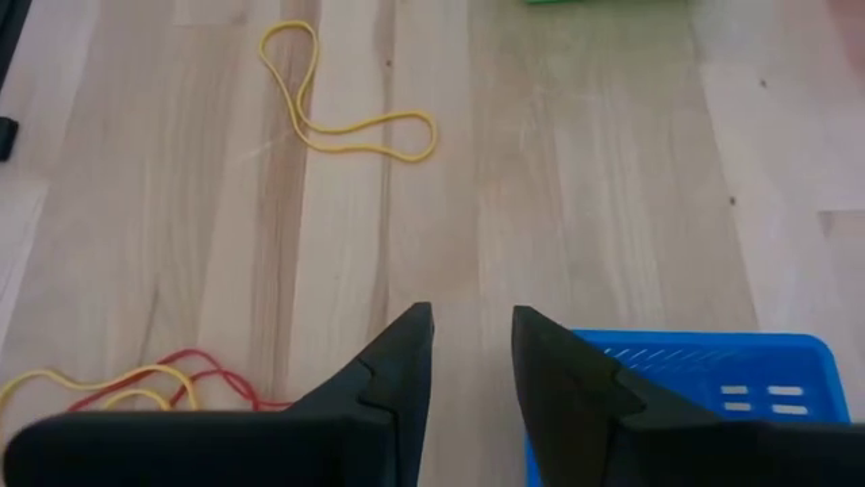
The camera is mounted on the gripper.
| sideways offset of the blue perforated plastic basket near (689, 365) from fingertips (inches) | 4.0 right |
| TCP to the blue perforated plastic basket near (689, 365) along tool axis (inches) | 2.5 |
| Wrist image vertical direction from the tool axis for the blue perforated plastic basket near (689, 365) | down |
